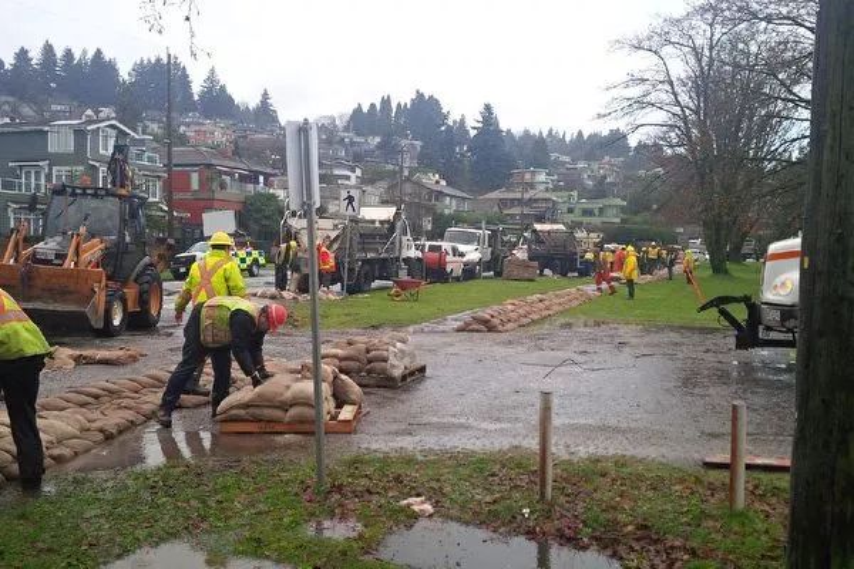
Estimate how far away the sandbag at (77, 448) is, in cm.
735.9
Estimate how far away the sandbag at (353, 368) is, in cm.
1064.8
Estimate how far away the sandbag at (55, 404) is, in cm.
839.8
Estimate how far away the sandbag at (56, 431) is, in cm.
740.6
